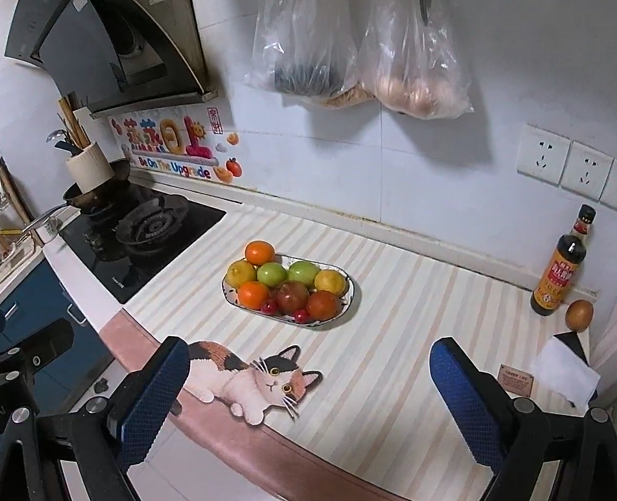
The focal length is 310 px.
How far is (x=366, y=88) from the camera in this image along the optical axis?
471 millimetres

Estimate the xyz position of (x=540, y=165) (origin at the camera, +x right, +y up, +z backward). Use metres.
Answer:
(0.397, 0.147, -0.403)

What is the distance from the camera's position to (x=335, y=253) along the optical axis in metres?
0.709

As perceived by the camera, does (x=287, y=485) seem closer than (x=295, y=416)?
Yes

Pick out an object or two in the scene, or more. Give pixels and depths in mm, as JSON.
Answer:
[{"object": "sauce bottle", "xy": [558, 275], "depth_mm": 428}, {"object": "table", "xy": [411, 364], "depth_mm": 482}]

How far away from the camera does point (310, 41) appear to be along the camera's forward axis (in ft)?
1.307

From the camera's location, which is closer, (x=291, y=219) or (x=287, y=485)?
(x=287, y=485)

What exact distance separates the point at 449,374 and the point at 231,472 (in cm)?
125.3

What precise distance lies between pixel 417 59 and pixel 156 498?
1.591 m

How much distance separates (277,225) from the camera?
0.812 metres

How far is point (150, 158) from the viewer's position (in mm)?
1098

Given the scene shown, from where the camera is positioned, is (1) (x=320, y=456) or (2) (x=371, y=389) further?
(2) (x=371, y=389)

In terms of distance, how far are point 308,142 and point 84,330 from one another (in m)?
1.383

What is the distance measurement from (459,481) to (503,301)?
0.374 meters

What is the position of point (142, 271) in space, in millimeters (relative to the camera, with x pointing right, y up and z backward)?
(-439, -55, -731)

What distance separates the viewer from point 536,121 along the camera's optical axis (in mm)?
367

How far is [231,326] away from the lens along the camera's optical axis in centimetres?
58.5

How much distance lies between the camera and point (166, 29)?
19.92 inches
